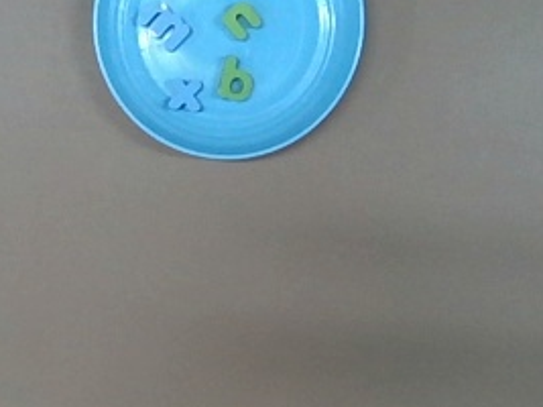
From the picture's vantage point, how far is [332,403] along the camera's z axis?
0.65 m

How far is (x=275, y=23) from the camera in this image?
61.1cm

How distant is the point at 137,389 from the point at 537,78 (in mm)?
400

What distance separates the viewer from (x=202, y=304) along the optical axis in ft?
2.08

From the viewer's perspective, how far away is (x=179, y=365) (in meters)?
0.64

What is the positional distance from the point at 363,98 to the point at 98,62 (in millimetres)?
207

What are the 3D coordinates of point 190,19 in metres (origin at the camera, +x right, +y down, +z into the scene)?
(-0.063, -0.140, 0.603)

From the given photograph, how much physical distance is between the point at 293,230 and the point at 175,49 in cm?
16.9

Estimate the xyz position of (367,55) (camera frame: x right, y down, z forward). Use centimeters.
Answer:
(7.1, -11.3, 62.8)

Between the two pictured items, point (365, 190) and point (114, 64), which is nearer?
point (114, 64)

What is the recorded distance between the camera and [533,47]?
64.3cm

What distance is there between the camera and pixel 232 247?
0.63 metres

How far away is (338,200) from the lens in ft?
2.09

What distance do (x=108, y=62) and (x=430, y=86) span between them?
249 mm

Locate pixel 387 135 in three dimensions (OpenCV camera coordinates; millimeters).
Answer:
(88, -53, 636)

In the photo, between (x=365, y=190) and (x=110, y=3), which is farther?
(x=365, y=190)

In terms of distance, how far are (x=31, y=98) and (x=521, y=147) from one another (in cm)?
38.5

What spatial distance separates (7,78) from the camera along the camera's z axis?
0.60 metres

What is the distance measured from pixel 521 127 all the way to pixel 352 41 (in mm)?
153

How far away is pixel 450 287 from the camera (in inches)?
25.79
